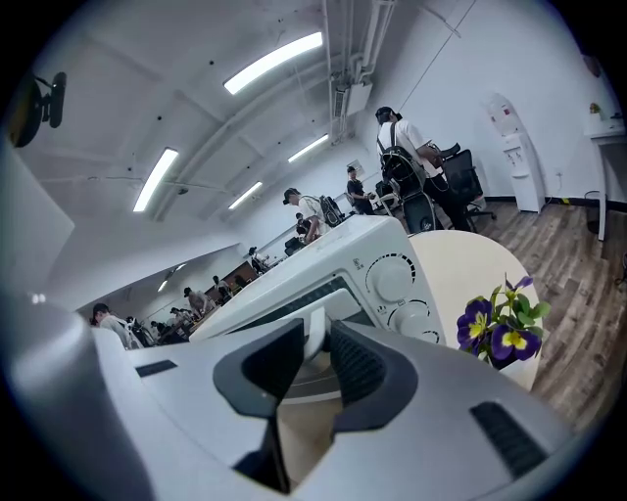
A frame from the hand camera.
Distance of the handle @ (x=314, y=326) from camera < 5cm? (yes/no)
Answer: no
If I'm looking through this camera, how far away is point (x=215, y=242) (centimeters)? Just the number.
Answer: 411.2
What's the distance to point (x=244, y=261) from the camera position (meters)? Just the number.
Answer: 5.395
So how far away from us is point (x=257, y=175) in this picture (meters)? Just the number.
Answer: 3.993
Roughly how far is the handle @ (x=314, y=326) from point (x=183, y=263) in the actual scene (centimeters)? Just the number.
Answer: 441.0
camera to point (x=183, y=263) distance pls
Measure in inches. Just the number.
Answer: 116.8
